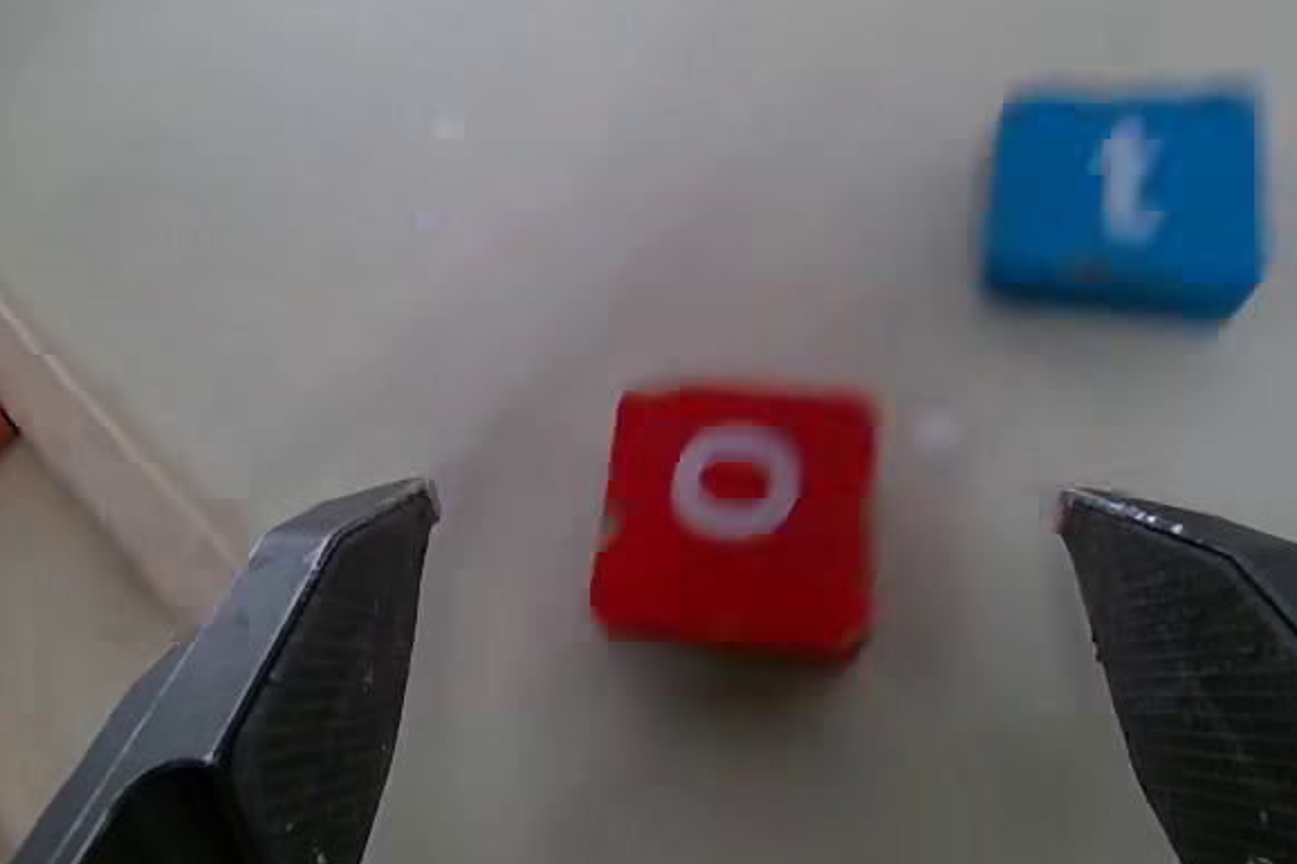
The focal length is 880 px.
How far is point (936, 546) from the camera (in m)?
0.107
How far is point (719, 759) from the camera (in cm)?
10.1
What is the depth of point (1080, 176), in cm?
11.3
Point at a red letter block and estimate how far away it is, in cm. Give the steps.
Position in the image: (734, 512)
Edge pixels: (607, 512), (867, 528)
Size in pixels = sqrt((867 - 607)**2 + (528 - 512)**2) = 260 px
Physical size ~ 2.9 cm
Depth = focal length * physical size / size in pixels = 880 * 2.9 / 260 = 9.8 cm
